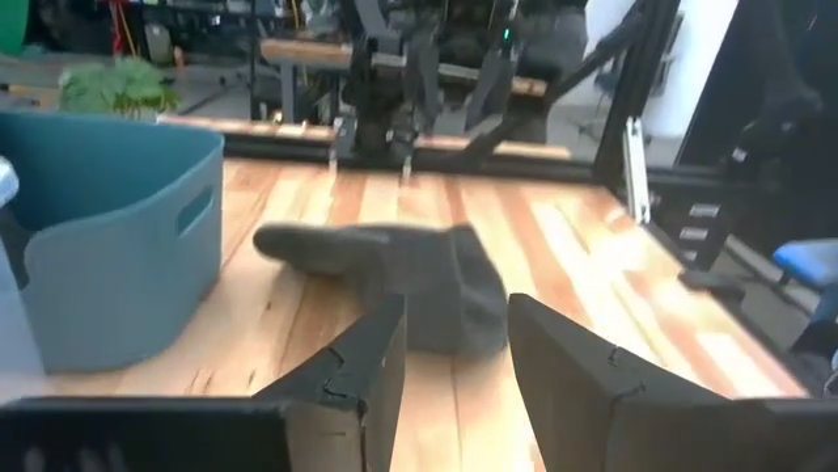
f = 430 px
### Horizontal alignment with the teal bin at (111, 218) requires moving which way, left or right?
left

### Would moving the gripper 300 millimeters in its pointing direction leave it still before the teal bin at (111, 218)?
no

